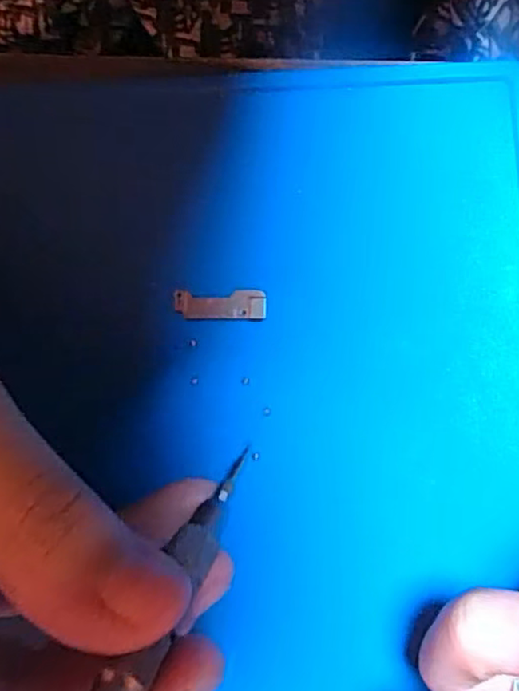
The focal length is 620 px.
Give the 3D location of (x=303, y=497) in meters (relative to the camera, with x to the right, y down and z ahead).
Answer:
(0.014, 0.040, 0.168)

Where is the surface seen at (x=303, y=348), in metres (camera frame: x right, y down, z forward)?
(0.014, 0.000, 0.176)

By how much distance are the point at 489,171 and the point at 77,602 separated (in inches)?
5.79

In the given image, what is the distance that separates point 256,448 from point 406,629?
60 millimetres

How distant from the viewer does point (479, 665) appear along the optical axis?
0.116 meters

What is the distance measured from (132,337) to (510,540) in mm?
115

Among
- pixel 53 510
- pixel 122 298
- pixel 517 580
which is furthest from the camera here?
pixel 122 298

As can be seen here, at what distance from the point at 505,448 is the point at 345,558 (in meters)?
0.051

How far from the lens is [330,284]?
0.584 feet

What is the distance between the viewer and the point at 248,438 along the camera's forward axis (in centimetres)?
17.1

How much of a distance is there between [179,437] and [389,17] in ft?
0.957

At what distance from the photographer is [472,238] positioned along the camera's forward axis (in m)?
0.170

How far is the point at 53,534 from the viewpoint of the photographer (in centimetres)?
11.8

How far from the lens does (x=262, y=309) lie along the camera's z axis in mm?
175

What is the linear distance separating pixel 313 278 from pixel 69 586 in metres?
0.100

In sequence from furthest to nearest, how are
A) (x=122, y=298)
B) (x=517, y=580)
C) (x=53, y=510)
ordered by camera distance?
1. (x=122, y=298)
2. (x=517, y=580)
3. (x=53, y=510)

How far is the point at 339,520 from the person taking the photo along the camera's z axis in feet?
0.545

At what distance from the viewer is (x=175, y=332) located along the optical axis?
0.589 feet

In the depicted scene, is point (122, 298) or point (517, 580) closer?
point (517, 580)

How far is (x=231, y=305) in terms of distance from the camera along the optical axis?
177 millimetres

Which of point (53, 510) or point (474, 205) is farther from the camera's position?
point (474, 205)

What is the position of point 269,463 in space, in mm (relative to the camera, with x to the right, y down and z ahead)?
(5, 31, 170)
